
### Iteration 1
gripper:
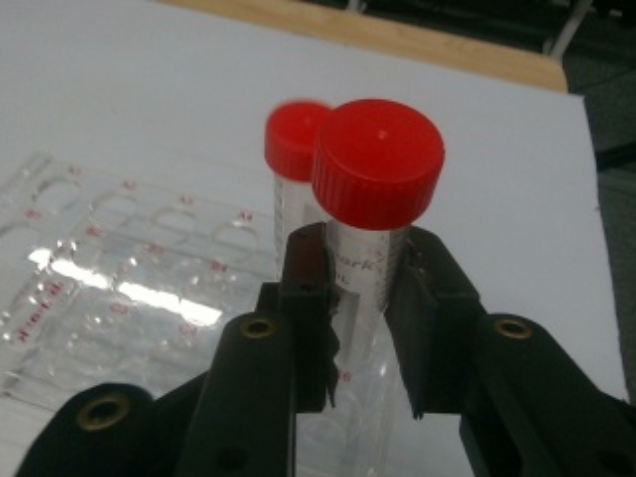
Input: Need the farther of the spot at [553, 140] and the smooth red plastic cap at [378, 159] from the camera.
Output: the spot at [553, 140]

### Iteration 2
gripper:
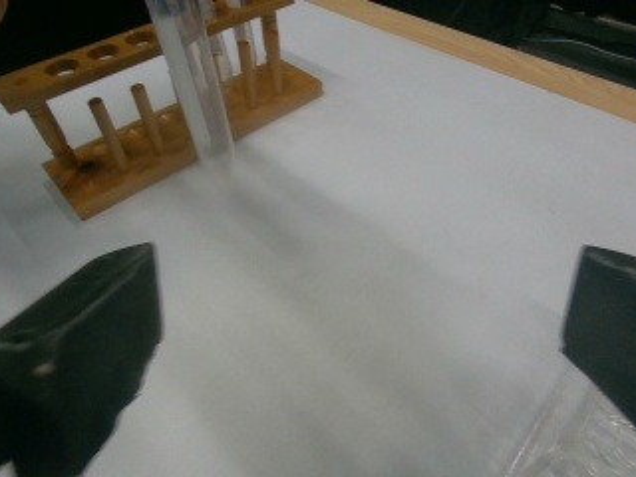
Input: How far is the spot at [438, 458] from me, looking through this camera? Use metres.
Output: 0.204 m
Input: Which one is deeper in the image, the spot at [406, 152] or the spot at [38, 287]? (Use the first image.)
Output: the spot at [38, 287]
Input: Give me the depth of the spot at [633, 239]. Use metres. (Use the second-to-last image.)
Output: 1.120 m
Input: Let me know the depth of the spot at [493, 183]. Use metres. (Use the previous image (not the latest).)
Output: 0.280 m
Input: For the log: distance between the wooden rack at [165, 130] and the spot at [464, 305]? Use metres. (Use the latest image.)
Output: 0.269 m
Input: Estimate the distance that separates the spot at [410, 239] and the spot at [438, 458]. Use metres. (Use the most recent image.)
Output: 0.137 m
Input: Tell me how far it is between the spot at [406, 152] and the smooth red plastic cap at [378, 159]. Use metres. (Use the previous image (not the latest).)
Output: 0.004 m
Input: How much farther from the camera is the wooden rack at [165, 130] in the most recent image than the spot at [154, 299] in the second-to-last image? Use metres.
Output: 0.219 m
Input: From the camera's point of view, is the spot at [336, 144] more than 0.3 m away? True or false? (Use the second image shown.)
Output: true
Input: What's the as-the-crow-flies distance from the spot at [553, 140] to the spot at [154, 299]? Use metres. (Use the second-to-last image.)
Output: 0.296 m
